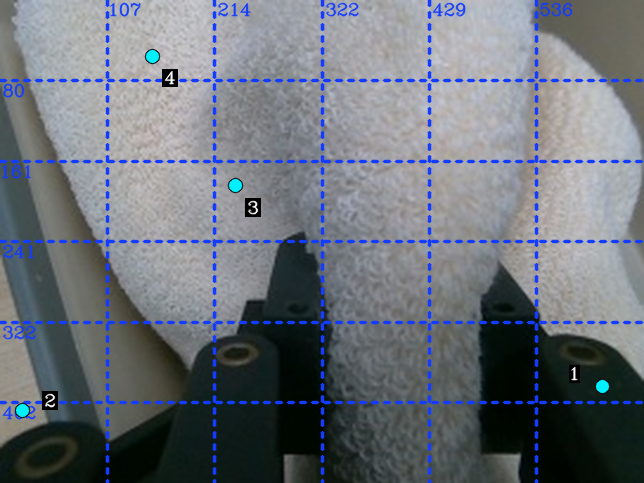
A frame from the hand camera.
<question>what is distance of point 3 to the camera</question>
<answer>about 11.5cm</answer>
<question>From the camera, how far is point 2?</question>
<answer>about 18.9cm</answer>
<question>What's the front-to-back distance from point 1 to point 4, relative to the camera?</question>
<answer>about 5.9cm</answer>
